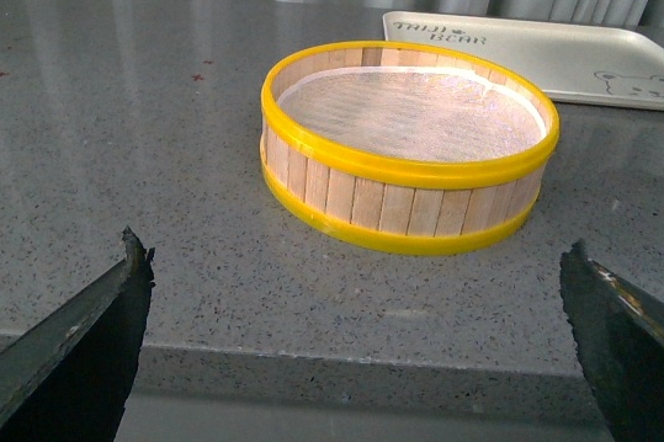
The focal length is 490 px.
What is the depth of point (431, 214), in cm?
29.6
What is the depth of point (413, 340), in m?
0.258
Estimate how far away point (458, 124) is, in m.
0.407
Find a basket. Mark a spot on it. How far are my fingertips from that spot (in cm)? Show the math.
Where the fingertips would meet: at (350, 270), depth ≈ 10.2 cm
Basket: at (402, 198), depth ≈ 29.0 cm
Ahead = object depth − fingertip depth = 29.0 − 10.2 = 18.8 cm
Right of the fingertips ≈ 4.7 cm
Down from the fingertips ≈ -0.2 cm
Distance = √(ahead² + right² + down²) = √(18.8² + 4.7² + (-0.2)²) = 19.4 cm
